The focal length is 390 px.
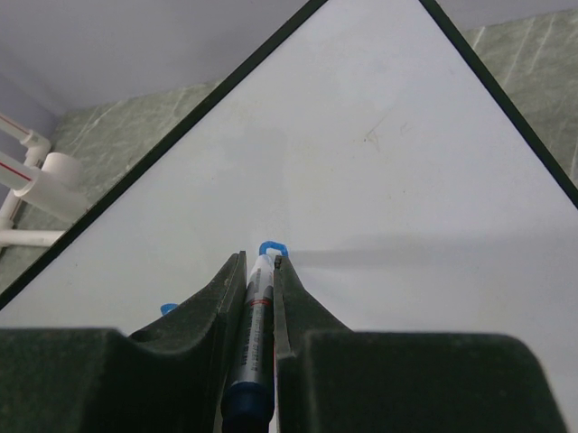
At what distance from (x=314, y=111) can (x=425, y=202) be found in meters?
0.068

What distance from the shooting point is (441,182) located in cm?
18.5

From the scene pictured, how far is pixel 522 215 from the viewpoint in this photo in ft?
0.626

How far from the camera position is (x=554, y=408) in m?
0.032

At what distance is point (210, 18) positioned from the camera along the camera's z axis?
0.501 meters

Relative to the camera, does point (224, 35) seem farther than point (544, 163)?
Yes

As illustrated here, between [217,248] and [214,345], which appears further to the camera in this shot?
[217,248]

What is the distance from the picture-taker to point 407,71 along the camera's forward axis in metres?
0.172

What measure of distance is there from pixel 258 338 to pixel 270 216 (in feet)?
0.327

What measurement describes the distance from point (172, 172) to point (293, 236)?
0.210ft

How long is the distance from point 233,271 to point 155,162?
8.0 cm

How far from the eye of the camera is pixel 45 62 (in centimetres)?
66.0

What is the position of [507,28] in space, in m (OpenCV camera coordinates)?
(0.229, -0.198, 0.415)

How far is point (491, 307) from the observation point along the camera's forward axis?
20.2 cm

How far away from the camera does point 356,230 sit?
0.618 ft

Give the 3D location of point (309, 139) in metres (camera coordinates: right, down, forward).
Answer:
(0.009, -0.035, 0.178)

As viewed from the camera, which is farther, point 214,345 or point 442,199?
point 442,199

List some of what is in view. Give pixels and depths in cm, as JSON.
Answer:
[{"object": "marker", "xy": [256, 307], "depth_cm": 10.7}]
